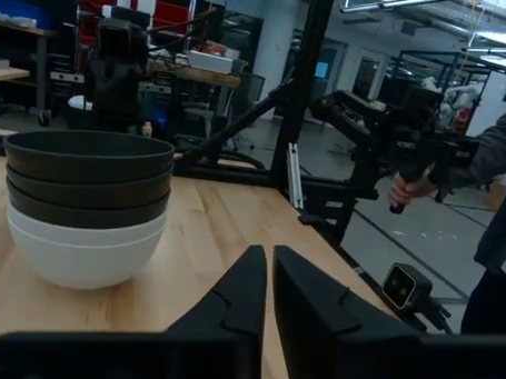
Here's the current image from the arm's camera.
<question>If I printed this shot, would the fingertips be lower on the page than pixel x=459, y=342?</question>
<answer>No.</answer>
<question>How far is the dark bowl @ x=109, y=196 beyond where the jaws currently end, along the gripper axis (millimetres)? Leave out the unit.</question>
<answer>181</answer>
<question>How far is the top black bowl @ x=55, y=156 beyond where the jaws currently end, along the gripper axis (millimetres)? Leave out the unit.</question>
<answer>168</answer>
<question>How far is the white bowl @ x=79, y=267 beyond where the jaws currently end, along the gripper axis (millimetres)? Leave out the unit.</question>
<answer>176</answer>
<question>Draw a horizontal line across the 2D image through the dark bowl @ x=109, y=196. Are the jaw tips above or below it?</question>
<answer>Below.</answer>
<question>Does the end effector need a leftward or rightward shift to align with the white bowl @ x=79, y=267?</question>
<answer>left</answer>
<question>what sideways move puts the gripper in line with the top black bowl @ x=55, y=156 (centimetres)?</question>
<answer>left 15.1</answer>
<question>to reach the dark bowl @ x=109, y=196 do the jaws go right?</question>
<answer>No.</answer>
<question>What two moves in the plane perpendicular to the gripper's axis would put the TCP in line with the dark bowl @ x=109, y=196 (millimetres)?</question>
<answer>left 119, down 39</answer>
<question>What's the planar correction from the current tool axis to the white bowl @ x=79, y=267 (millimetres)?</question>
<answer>left 151, down 103</answer>
